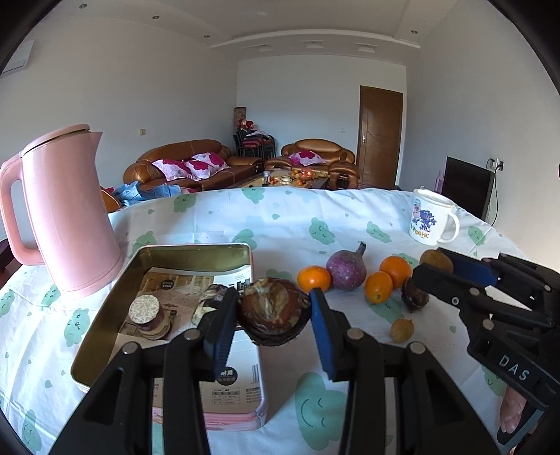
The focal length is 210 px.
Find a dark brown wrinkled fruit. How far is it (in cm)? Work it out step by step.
Position in the image: (273, 310)
Edges: (253, 282), (294, 337)
Size in pixels = √((294 - 253)² + (337 - 282)²) = 69 px
Physical size ≈ 3.6 cm
Distance = focal length × physical size / size in pixels = 210 × 3.6 / 69 = 11.0 cm
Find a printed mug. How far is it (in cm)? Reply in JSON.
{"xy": [432, 209], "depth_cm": 32.3}
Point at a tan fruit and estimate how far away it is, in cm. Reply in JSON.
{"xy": [403, 327], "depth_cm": 17.1}
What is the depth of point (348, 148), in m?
3.77
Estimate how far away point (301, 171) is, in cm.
217.4
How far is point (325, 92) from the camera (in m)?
3.39
